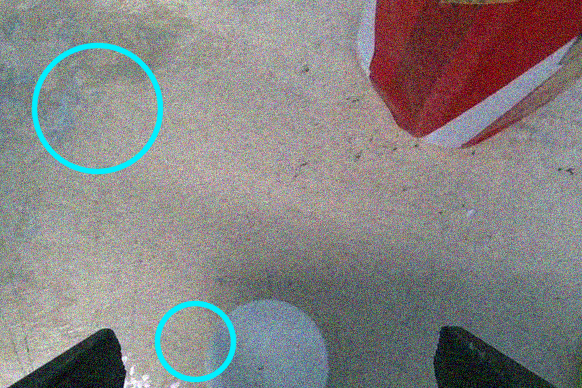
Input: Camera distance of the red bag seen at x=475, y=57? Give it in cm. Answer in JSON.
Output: {"result_cm": 10}
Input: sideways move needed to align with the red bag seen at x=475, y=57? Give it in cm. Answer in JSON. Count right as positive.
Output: {"right_cm": 5}
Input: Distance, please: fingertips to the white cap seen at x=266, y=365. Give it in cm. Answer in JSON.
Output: {"result_cm": 3}
